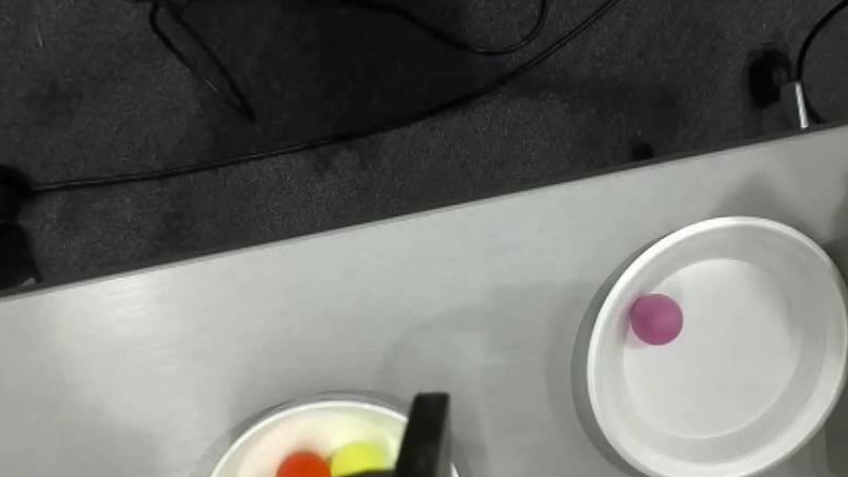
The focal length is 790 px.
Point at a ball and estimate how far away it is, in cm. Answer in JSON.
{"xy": [655, 318], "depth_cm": 59.4}
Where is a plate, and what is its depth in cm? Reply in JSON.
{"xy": [731, 393], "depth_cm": 66.2}
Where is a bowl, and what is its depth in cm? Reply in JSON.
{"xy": [230, 472], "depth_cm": 54.3}
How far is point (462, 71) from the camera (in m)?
1.258
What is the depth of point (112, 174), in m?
1.198
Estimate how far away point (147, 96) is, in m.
1.176
